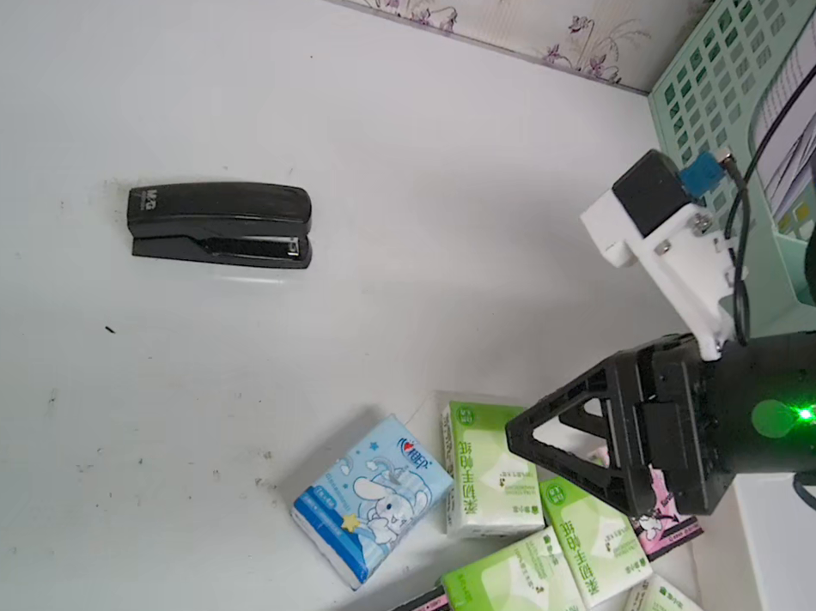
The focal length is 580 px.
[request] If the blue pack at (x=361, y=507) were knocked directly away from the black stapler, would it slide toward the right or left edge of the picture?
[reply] right
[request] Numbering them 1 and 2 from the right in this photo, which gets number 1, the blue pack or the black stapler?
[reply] the blue pack
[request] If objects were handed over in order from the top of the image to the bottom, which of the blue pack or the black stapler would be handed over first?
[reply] the black stapler
